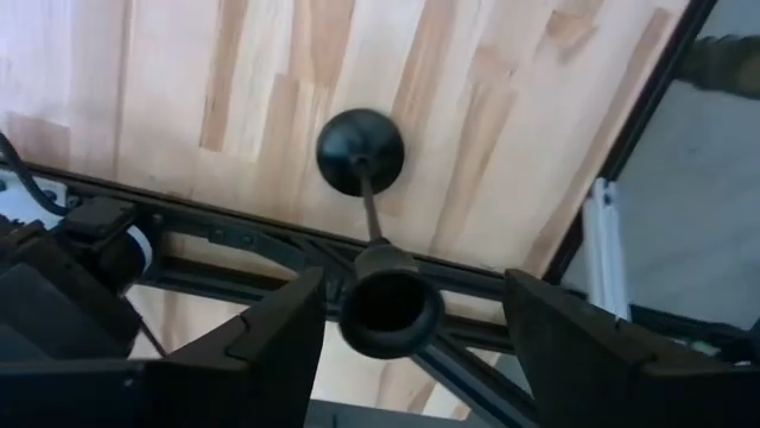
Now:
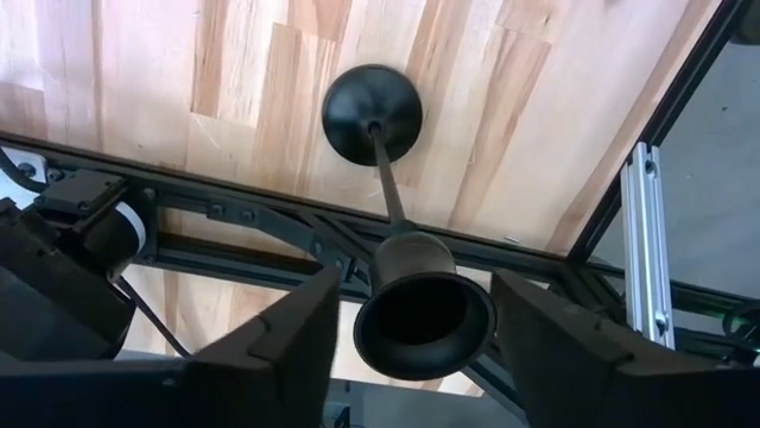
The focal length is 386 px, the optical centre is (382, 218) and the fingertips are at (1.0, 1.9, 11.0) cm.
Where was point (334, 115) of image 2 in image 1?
[327, 152]
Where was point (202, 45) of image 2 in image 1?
[212, 91]
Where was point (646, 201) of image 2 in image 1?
[606, 232]
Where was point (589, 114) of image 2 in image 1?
[552, 154]
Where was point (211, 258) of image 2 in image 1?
[210, 280]
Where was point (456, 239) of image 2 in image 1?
[436, 264]
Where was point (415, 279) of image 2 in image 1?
[385, 274]
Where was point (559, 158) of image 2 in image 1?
[528, 192]
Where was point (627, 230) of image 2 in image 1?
[589, 258]
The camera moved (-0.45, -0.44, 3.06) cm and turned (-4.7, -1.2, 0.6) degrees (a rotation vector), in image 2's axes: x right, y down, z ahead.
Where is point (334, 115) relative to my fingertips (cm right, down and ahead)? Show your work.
Match in image 1: (327, 152)
Lens distortion: small
Without the rotation = (327, 152) rotated by (4.7, 1.2, -0.6) degrees = (333, 120)
Parallax in y = 120 - 115 = 5 px, too small to triangulate
Depth by eye ≈ 26.2 cm
Right of the camera = (x - centre x) * depth / focal length = (334 - 382) * 26.2 / 386 = -3.3 cm
Down from the camera = (y - centre y) * depth / focal length = (115 - 218) * 26.2 / 386 = -7.0 cm
From the fingertips = (right, down, depth) - fingertips = (-3.3, -7.0, 26.2) - (1.0, 1.9, 11.0) = (-4.3, -8.9, 15.2) cm
Is that point where the fingertips would close? no
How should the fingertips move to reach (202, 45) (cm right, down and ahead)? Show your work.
Match in image 1: (212, 91)
Lens distortion: small, but the shift is too small to rely on once the turn is undone
Depth by eye ≈ 23.9 cm
Right of the camera ≈ -11.3 cm
Down from the camera ≈ -10.8 cm
From the fingertips = (right, down, depth) - fingertips = (-11.3, -10.8, 23.9) - (1.0, 1.9, 11.0) = (-12.3, -12.7, 12.9) cm
Is that point where the fingertips would close? no
